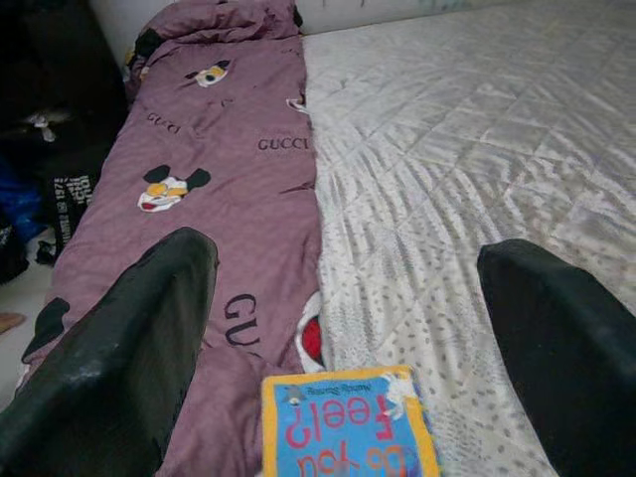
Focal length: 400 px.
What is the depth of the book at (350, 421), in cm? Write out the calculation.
Actual size ≈ 16.6 cm
Endpoints: (262, 421), (427, 421)
Apparent size = 427 - 262 = 165 px
Distance = focal length × actual size / apparent size = 400 × 16.6 / 165 = 40.2 cm
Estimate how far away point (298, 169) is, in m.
0.732
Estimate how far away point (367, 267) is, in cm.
56.7
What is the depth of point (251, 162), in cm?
76.1
